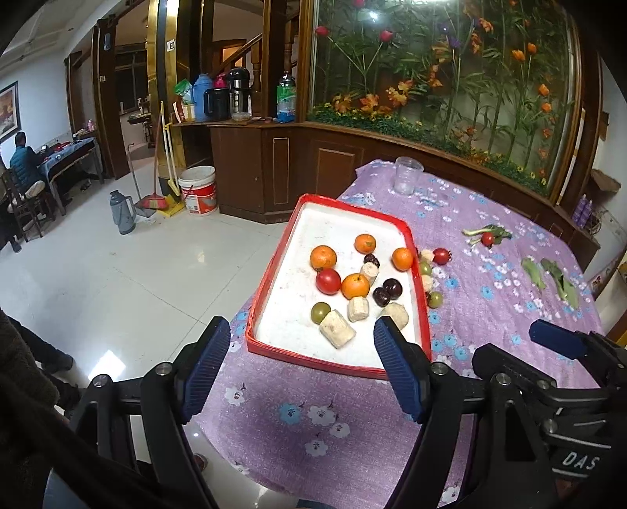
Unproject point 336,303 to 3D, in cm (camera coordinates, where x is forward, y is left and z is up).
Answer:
(30.0, -4.3, -5.9)

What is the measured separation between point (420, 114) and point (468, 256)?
45.45 inches

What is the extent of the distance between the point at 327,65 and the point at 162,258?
5.392 feet

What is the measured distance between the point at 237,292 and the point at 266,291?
1.068 m

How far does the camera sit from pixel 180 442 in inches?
1.68

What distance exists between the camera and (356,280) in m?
0.293

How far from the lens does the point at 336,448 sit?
6.61 inches

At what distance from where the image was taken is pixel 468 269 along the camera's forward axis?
1.233 ft

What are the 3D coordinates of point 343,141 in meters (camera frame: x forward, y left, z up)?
(1.325, -0.249, 0.692)

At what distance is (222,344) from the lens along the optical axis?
0.102 metres

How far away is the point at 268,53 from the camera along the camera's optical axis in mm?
1097

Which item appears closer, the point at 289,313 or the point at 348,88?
the point at 289,313

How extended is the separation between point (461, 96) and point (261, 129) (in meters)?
1.230

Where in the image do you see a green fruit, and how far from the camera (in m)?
(320, 311), 0.266 m

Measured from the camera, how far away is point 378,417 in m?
0.195

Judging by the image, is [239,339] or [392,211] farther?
[392,211]

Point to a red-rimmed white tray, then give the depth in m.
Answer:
(274, 266), 0.308 m

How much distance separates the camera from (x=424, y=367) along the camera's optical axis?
0.073 metres

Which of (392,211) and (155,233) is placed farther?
(155,233)
